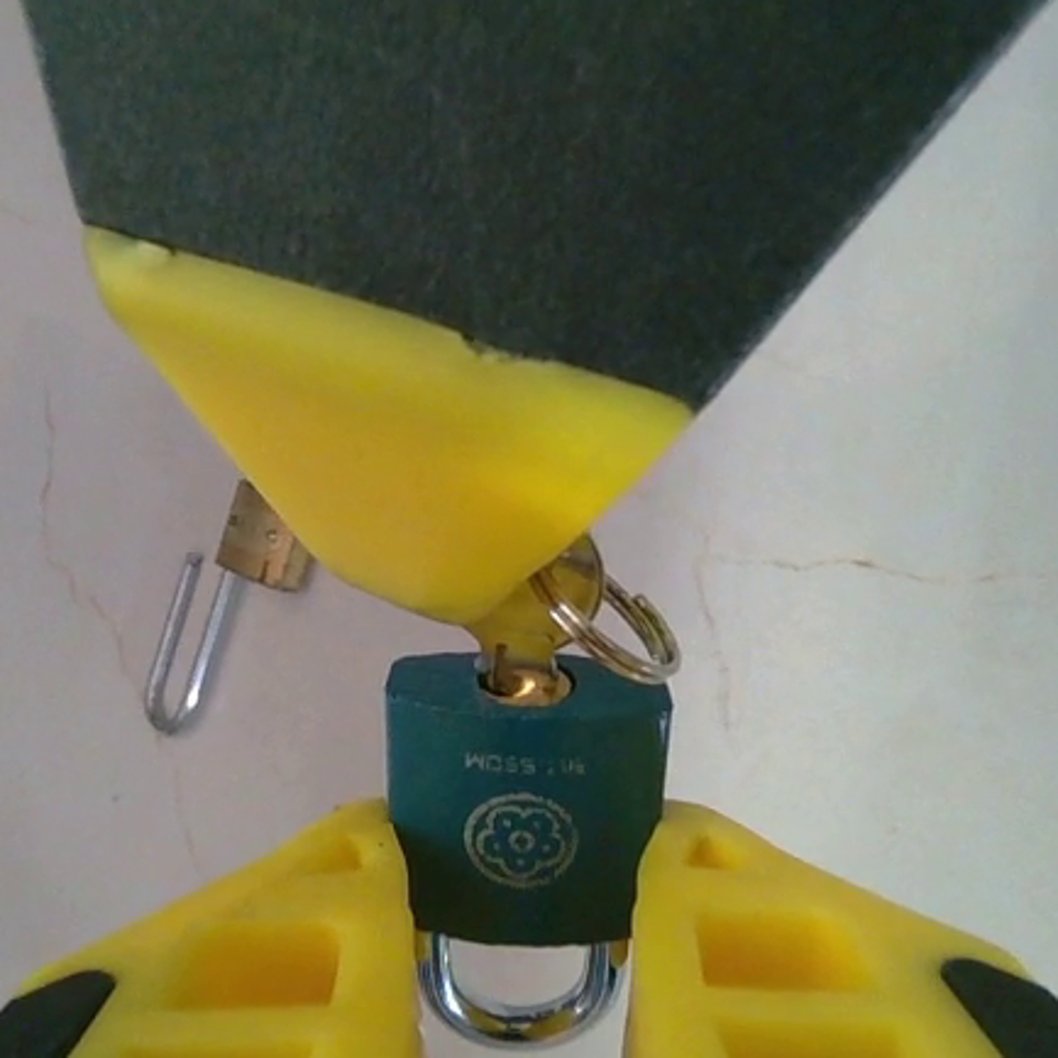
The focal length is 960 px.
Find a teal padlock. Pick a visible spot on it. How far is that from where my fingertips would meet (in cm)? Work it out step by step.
Where the fingertips would meet: at (528, 867), depth: about 9.4 cm
Teal padlock: at (524, 805), depth: about 8.0 cm
Forward = object depth - fingertip depth = 8.0 - 9.4 = -1.4 cm
Right of the fingertips: about -0.1 cm
Down from the fingertips: about -1.0 cm
Total distance = sqrt(forward^2 + right^2 + down^2) = sqrt((-1.4)^2 + (-0.1)^2 + (-1.0)^2) = 1.7 cm
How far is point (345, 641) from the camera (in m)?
0.26
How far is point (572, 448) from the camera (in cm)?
5.5
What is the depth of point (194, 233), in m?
0.05
